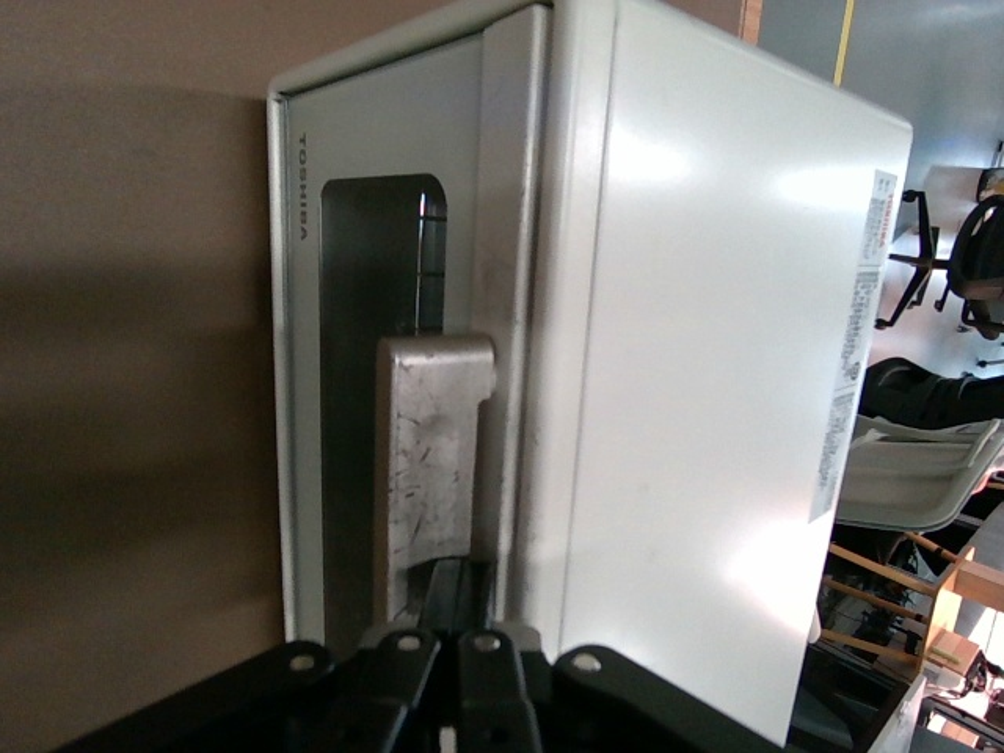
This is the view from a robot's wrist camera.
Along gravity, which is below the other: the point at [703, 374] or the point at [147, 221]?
the point at [147, 221]
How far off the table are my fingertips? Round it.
roughly 20 cm
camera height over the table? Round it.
roughly 30 cm
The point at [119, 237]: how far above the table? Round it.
roughly 0 cm
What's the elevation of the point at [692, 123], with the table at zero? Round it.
roughly 21 cm
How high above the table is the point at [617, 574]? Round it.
roughly 21 cm
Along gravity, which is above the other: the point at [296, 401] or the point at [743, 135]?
the point at [743, 135]
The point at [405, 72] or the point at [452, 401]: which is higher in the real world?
the point at [452, 401]
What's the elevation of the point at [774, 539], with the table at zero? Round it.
roughly 21 cm
